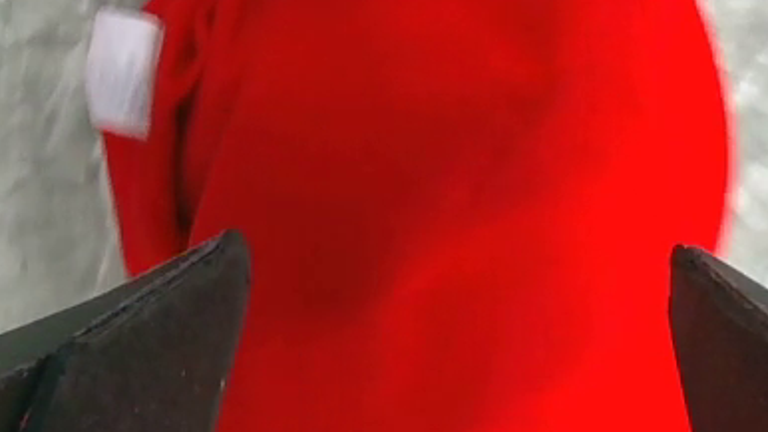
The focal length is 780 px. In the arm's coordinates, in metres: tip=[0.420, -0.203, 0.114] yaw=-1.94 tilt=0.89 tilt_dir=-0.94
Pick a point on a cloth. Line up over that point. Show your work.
Cloth: at (438, 86)
Spot straight below the gripper: (373, 218)
Gap right in the image ≈ 0.014 m
Gap up in the image ≈ 0.031 m
Image right, in the arm's axes = (cos(yaw), sin(yaw)) = (cos(-1.94), sin(-1.94)) = (-0.361, -0.933)
Image up, in the arm's axes = (-sin(yaw), cos(yaw)) = (0.933, -0.361)
Move = gap right × image right + gap up × image up = 0.014 × (-0.361, -0.933) + 0.031 × (0.933, -0.361) = (0.024, -0.024) m
Target = tip + move = (0.420, -0.203) + (0.024, -0.024) = (0.444, -0.227) m
Length of the move = √(0.024² + (-0.024)²) = 0.034 m
Lined up before the move (within 0.02 m)? 0.034 ≥ 0.02, so no
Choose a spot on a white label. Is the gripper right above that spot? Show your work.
White label: at (124, 46)
Spot straight below the gripper: (373, 218)
Gap right in the image ≈ -0.045 m
Gap up in the image ≈ 0.039 m
Image right, in the arm's axes = (cos(yaw), sin(yaw)) = (cos(-1.94), sin(-1.94)) = (-0.361, -0.933)
Image up, in the arm's axes = (-sin(yaw), cos(yaw)) = (0.933, -0.361)
Move = gap right × image right + gap up × image up = -0.045 × (-0.361, -0.933) + 0.039 × (0.933, -0.361) = (0.053, 0.028) m
Target = tip + move = (0.420, -0.203) + (0.053, 0.028) = (0.473, -0.175) m
Length of the move = √(0.053² + 0.028²) = 0.060 m
Lined up (within 0.02 m)? 0.060 ≥ 0.02, so no
